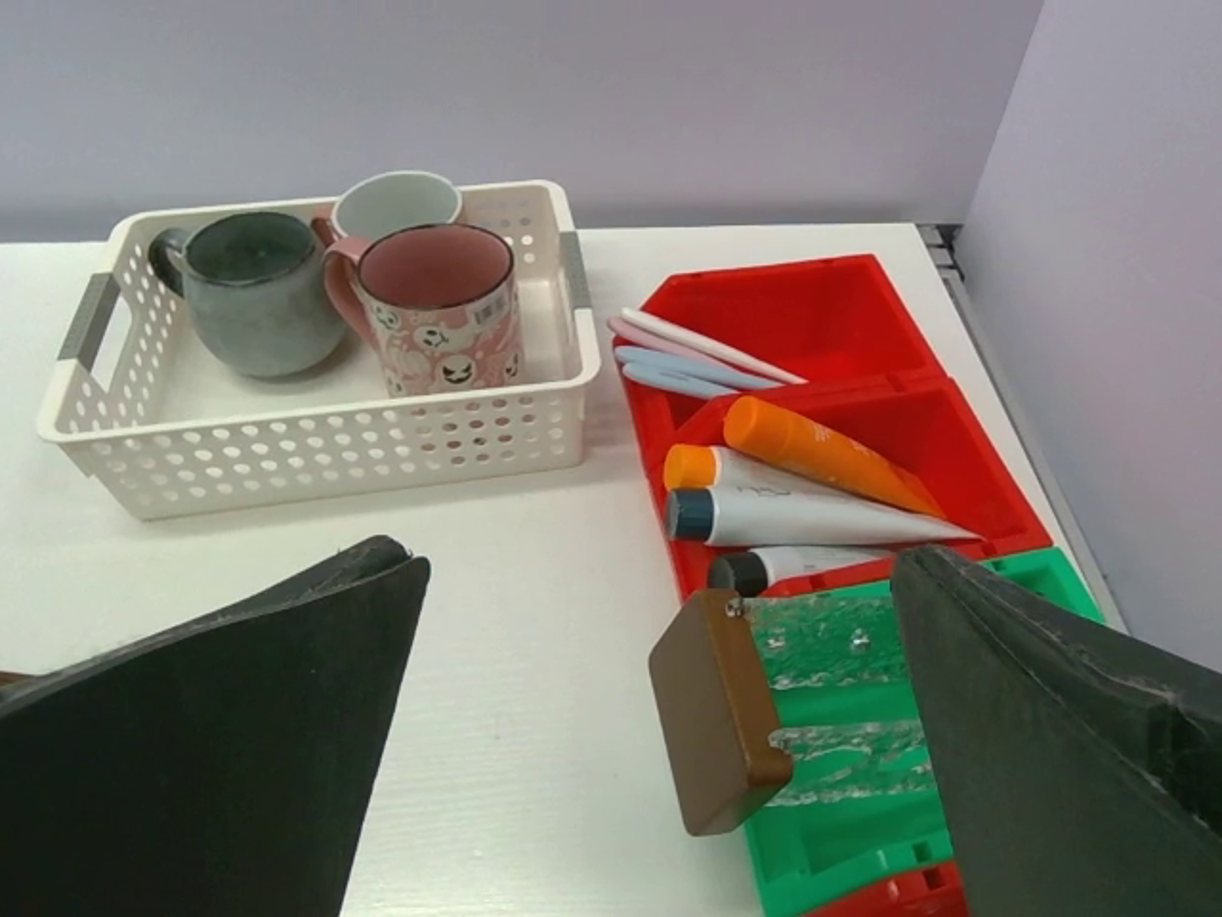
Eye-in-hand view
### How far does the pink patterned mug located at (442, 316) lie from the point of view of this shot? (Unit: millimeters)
434 millimeters

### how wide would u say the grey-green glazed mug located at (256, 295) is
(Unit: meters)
0.084 meters

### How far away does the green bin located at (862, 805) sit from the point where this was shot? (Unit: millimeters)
375 millimeters

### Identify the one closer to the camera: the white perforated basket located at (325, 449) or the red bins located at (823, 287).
the white perforated basket

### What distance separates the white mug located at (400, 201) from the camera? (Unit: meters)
0.531 meters

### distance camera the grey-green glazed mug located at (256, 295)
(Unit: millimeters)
496 millimeters

